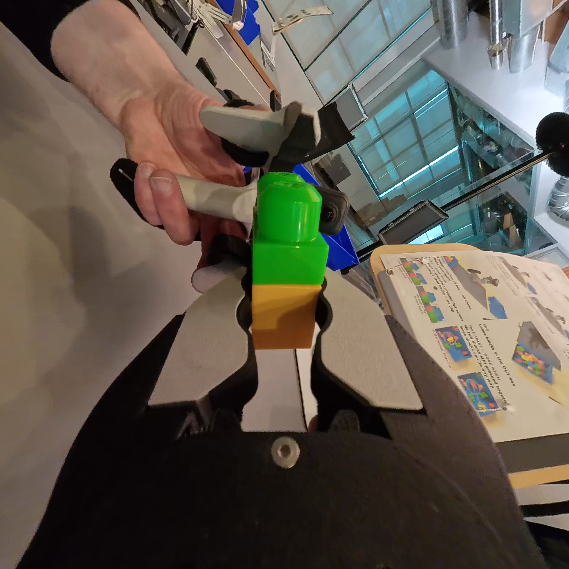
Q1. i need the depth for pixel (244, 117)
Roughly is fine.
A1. 12 cm

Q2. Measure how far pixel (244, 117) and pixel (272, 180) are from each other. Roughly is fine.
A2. 5 cm

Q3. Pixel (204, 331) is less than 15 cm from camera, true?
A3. yes

